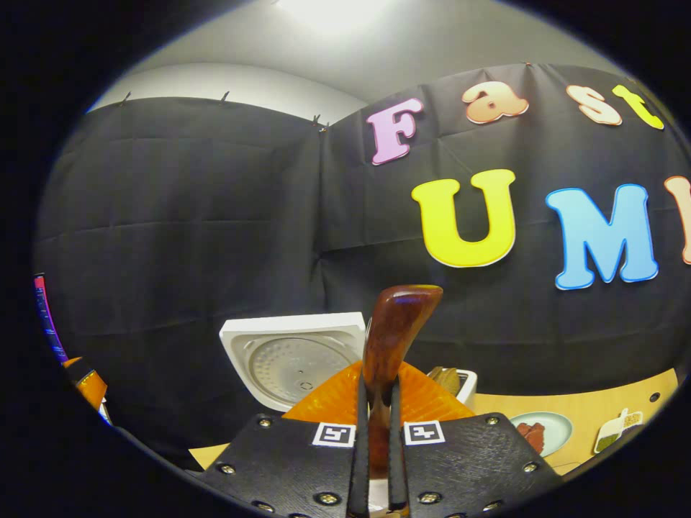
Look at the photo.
depth check: the spot at (561, 242) vs the spot at (196, 251), which is farther
Options: the spot at (196, 251) | the spot at (561, 242)
the spot at (196, 251)
Please compare the spot at (285, 249) and the spot at (466, 366) and say which is nearer to the camera.
Options: the spot at (285, 249) | the spot at (466, 366)
the spot at (466, 366)
Depth difference? the spot at (334, 142) vs. the spot at (332, 411).
Options: 75.5 inches | 40.0 inches
40.0 inches
Is the spot at (545, 305) less than 40 inches from the camera?
Options: No | Yes
Yes
Distance between the spot at (545, 305) and the spot at (332, 411) please
Options: 25.6 inches | 119.9 inches | 55.4 inches
25.6 inches
